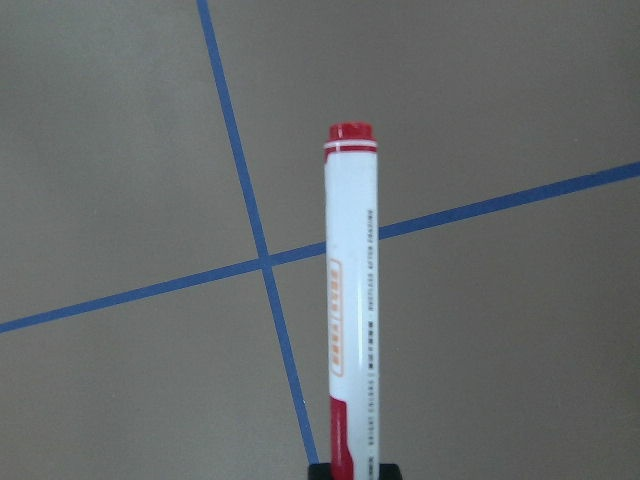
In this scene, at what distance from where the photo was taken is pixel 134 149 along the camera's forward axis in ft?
1.491

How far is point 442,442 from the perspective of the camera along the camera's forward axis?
0.384 meters

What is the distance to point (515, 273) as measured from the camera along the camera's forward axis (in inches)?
14.15

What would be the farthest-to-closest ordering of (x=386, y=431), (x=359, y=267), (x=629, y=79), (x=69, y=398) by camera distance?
(x=69, y=398)
(x=386, y=431)
(x=629, y=79)
(x=359, y=267)

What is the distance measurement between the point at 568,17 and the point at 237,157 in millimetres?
284

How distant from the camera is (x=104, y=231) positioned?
1.546 feet

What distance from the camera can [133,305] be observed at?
1.529 ft

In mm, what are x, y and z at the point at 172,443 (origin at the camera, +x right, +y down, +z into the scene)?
(-147, 201, 462)

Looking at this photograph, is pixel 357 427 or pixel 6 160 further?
pixel 6 160

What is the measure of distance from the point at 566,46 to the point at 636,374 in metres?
0.246

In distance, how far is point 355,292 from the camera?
4.83 inches

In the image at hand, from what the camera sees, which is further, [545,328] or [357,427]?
[545,328]

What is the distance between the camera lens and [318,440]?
41.6 centimetres

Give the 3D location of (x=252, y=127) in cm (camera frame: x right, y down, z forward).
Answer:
(-6.1, -10.3, 41.6)

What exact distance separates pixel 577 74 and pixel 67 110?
18.43 inches

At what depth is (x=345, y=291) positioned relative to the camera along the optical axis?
0.123 metres

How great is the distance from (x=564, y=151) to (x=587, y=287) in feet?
0.337

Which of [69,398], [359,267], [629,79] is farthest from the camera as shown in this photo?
[69,398]

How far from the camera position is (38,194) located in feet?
1.620

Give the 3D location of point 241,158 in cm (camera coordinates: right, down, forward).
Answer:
(-7.1, -7.6, 42.1)

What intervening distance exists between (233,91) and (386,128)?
145mm

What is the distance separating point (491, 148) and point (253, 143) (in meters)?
0.202

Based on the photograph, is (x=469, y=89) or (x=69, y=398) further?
(x=69, y=398)
